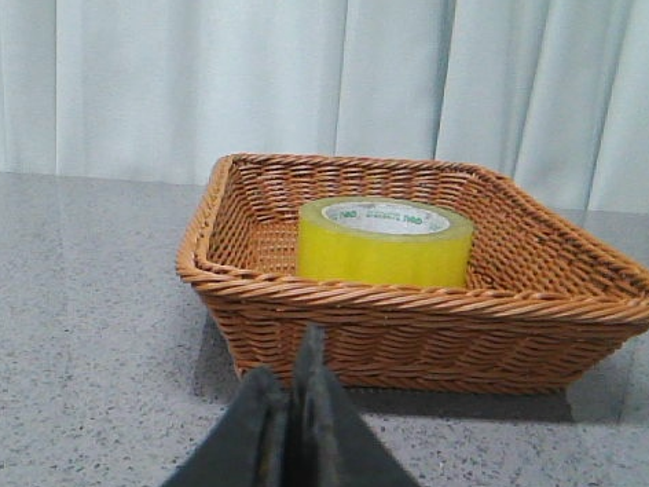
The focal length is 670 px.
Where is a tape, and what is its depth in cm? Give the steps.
Position in the image: (376, 240)
Opposite edges: (299, 235), (470, 247)
Span in pixels = √((470 - 299)² + (247 - 235)²) = 171 px
Physical span ≈ 10.5 cm
Depth = focal length × physical span / span in pixels = 670 × 10.5 / 171 = 41.1 cm
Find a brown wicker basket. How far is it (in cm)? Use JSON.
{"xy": [550, 300], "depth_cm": 30.3}
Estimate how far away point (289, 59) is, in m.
0.739
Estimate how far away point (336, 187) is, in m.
0.607
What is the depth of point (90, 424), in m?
0.303
